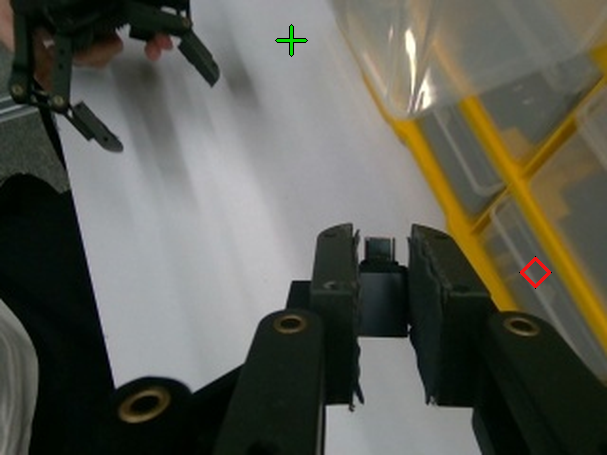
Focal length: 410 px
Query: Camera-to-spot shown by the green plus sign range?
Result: 16.4 inches
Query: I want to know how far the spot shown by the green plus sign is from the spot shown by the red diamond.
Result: 12.7 inches
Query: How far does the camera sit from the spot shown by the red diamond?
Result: 8.9 inches
